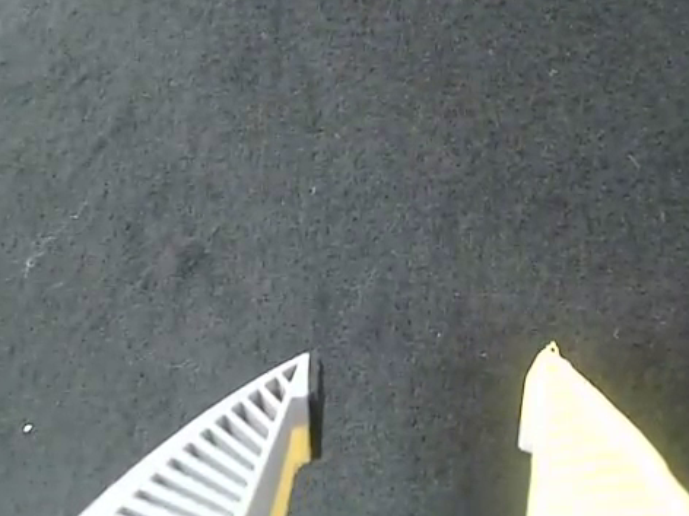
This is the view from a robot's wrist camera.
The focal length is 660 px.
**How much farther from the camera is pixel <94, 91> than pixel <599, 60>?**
Approx. 5 cm

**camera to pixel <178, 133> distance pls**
Approx. 22 cm

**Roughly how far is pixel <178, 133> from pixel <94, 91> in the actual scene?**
Approx. 4 cm

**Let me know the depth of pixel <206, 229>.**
Approx. 20 cm

